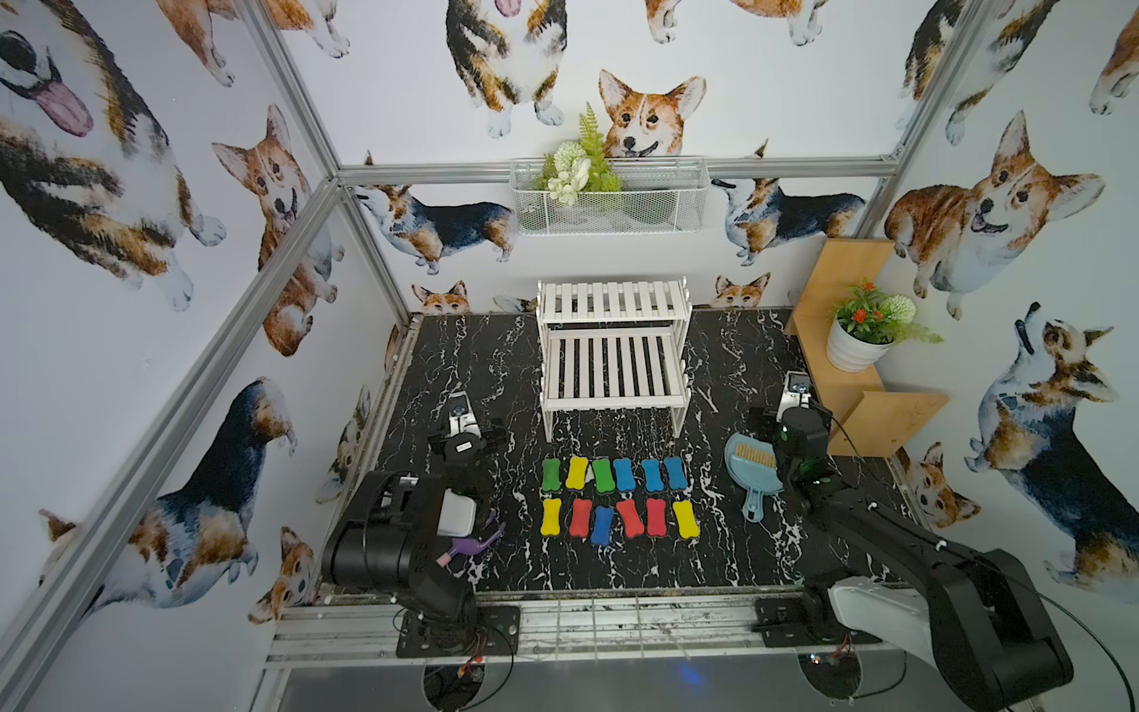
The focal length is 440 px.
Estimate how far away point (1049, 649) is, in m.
0.416
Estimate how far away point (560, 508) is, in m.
0.875
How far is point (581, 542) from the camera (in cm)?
85.0
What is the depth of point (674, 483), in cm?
90.5
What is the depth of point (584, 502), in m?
0.877
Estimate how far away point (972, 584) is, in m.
0.430
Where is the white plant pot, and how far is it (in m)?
(849, 353), 0.963 m
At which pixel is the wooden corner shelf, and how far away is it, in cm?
(861, 419), 85.2 cm
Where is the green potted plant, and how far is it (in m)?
(865, 312), 0.913 m
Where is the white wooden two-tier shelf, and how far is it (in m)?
(619, 346), 0.997 m
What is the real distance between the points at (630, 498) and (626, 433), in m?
0.150
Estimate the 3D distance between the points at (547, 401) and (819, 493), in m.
0.499
